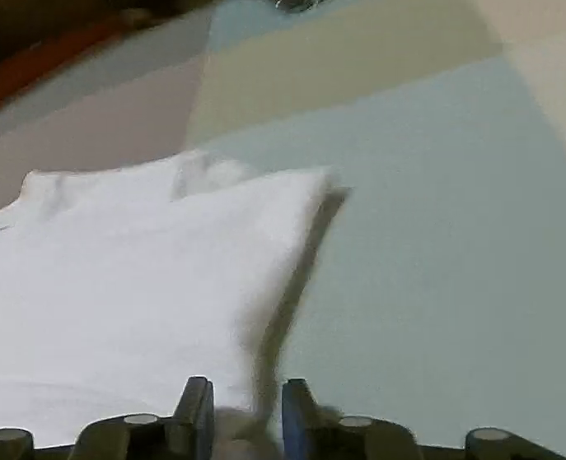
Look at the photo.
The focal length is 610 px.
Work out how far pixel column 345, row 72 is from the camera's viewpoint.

approximately 32.3 cm

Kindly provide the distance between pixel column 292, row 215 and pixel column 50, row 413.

approximately 11.2 cm

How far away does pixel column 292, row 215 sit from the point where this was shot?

approximately 23.0 cm

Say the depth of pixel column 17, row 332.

approximately 23.2 cm

